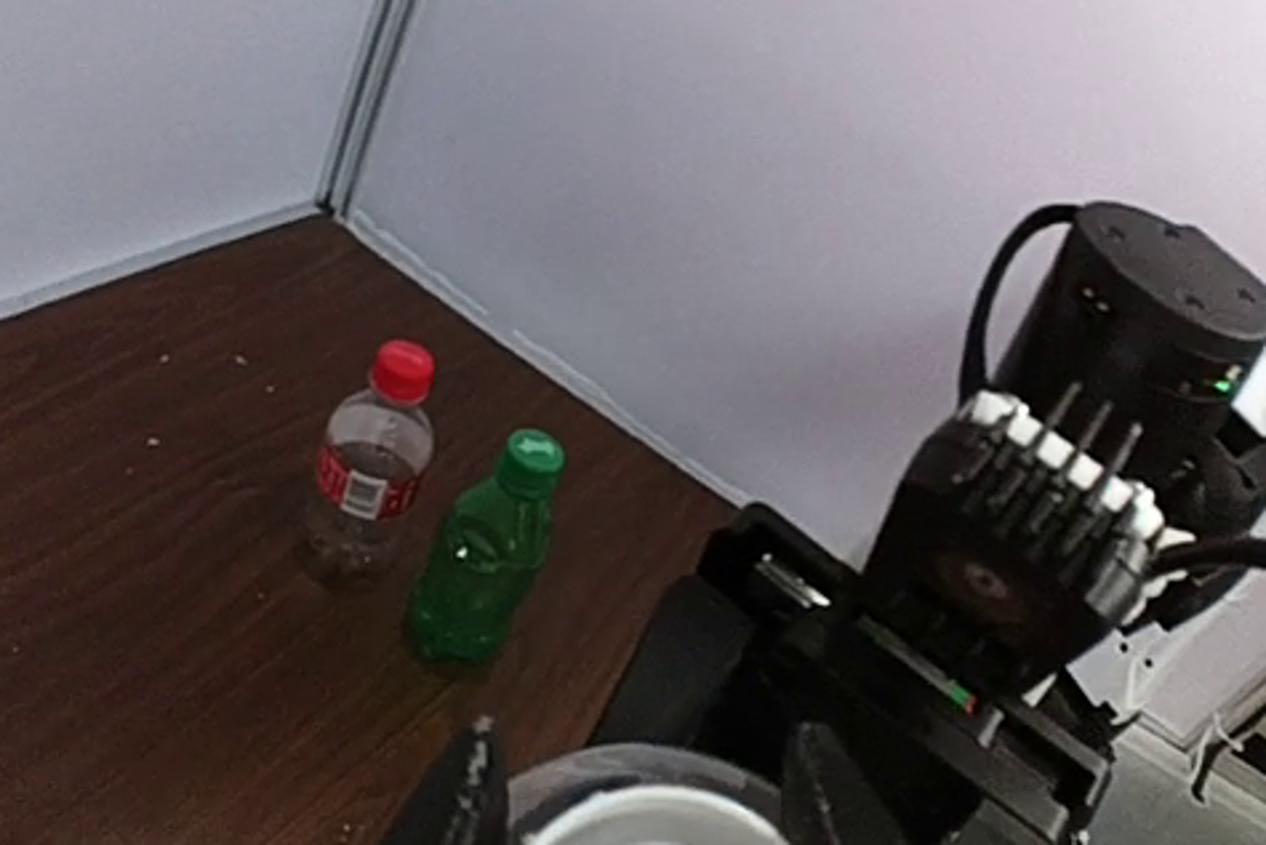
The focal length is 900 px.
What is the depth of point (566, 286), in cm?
81.1
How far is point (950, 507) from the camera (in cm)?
11.5
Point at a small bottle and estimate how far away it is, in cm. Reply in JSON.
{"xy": [377, 449], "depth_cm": 46.3}
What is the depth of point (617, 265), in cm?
78.3
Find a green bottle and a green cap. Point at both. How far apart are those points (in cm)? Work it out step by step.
Green bottle: pixel (494, 537), depth ≈ 44.2 cm
Green cap: pixel (531, 465), depth ≈ 42.6 cm
Gap in the image plane ≈ 4.6 cm
Depth gap = 44.2 - 42.6 = 1.6 cm
Straight-line distance = sqrt(gap in the image plane^2 + depth gap^2) = sqrt(4.6^2 + 1.6^2) = 4.9 cm
